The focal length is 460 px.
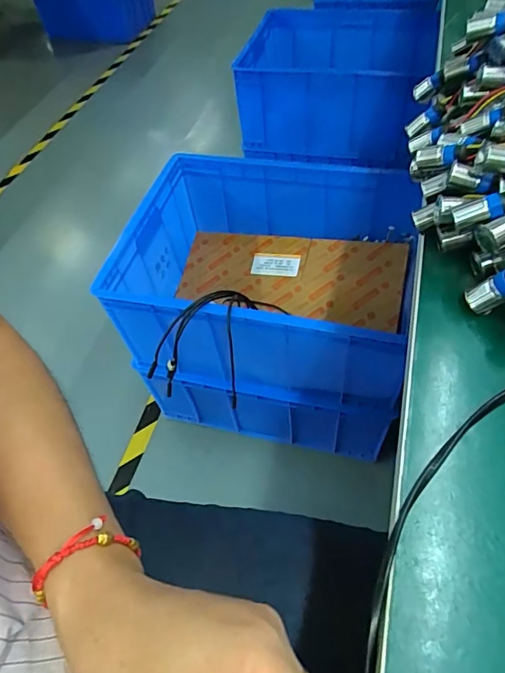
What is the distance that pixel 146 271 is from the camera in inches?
34.48

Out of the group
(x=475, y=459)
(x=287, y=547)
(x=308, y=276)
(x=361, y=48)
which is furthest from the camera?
(x=361, y=48)

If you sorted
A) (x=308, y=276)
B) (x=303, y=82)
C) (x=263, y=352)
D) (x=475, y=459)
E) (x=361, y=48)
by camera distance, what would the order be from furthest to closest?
(x=361, y=48) > (x=303, y=82) > (x=308, y=276) > (x=263, y=352) > (x=475, y=459)

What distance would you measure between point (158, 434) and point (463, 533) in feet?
3.027

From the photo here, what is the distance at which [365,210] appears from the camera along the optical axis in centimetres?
95.7

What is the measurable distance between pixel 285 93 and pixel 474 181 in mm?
1088

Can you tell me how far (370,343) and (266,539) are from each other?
0.353 meters

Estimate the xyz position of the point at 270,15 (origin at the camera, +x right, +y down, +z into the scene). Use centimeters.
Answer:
(5.4, -98.6, 141.4)

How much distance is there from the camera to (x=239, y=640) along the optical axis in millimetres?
189

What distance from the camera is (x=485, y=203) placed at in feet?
0.987

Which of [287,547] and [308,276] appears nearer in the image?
[287,547]

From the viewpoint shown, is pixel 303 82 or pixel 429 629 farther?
pixel 303 82

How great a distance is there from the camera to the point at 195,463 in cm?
108.3

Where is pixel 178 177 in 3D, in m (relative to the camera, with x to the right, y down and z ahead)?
(-0.160, -0.342, 0.993)

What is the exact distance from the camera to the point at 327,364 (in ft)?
2.521

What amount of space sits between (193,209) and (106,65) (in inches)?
68.04

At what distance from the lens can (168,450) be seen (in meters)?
1.080

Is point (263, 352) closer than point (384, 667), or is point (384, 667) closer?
point (384, 667)

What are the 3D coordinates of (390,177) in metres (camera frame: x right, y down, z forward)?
(0.264, -0.305, 0.886)

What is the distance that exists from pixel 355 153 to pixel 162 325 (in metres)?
0.916

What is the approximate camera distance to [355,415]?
846 mm

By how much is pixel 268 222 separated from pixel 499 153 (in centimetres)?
78.0

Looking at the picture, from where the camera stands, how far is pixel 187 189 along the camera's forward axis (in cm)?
103.7
